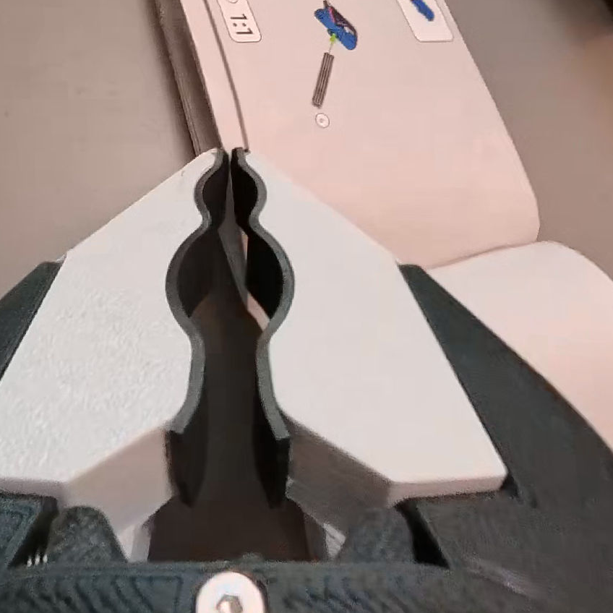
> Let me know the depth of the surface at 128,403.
7.3 cm
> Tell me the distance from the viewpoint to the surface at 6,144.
15.4 cm
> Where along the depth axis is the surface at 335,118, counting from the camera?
17.5 cm
